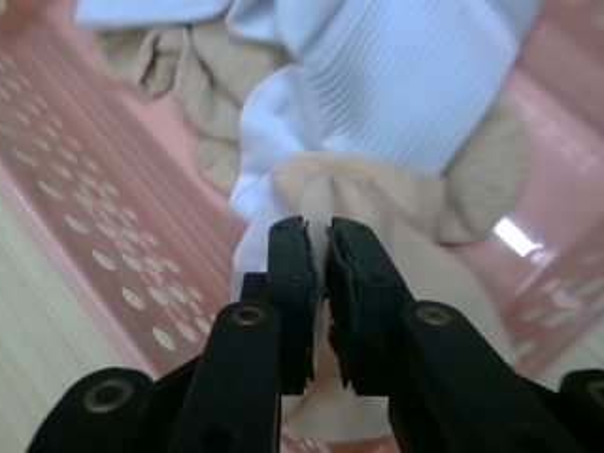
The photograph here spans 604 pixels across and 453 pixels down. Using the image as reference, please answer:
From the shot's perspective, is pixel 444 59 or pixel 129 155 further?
pixel 129 155

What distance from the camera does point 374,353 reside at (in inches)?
3.04

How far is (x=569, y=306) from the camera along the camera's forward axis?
0.455 ft

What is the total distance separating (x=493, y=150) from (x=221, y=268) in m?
0.125

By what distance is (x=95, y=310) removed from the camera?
0.105 metres

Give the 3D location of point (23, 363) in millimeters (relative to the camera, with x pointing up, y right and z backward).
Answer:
(-65, -133, -188)

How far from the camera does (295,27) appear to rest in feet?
0.518

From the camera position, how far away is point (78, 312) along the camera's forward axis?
18.9 cm

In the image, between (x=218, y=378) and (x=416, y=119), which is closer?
(x=218, y=378)

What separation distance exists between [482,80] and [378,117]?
0.044 meters

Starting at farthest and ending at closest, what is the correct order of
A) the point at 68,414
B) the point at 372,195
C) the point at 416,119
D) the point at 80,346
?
1. the point at 80,346
2. the point at 416,119
3. the point at 372,195
4. the point at 68,414

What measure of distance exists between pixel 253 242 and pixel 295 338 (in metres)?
0.086

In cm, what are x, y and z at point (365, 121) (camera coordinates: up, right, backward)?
(4.1, 2.5, -16.3)

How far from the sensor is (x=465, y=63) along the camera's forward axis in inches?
6.59

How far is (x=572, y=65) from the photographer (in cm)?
18.2

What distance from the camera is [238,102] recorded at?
17.3cm
